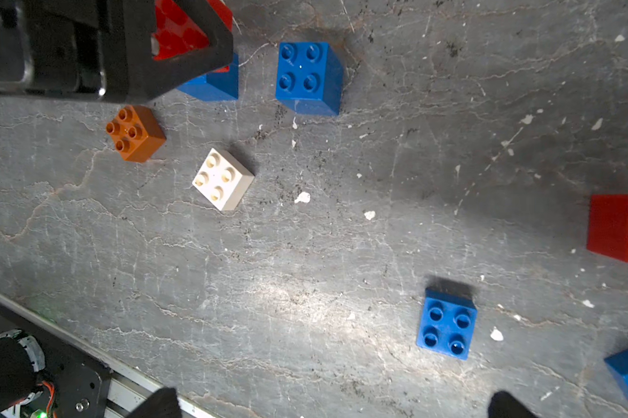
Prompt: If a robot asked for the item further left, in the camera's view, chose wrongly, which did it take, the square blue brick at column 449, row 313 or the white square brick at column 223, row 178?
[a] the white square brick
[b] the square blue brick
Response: [b]

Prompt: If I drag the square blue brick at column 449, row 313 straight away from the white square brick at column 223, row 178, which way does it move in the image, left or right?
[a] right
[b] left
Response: [a]

